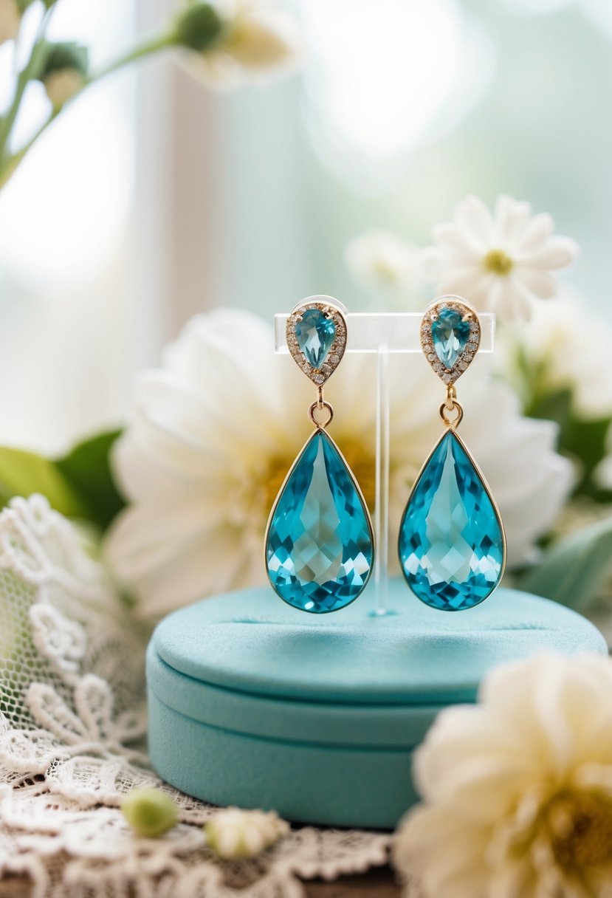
Can the hand, opened 6.9 centimetres, get around the clear acrylic earring stand at (385, 345)?
[1] No
[2] Yes
2

How long is the teardrop earring at (320, 489) from one end to the other?
[1] 4.6 centimetres
[2] 9.5 centimetres
1

How far is the clear acrylic earring stand at (385, 345) from where the picture was taken?
[1] 12.0 centimetres
[2] 20.5 centimetres
2

What length does the round box lid at (361, 644) have?
[1] 4.2 centimetres
[2] 6.6 centimetres
2

what length is the teal velvet jewelry box at (327, 695)
[1] 6.4 centimetres
[2] 13.6 centimetres
1

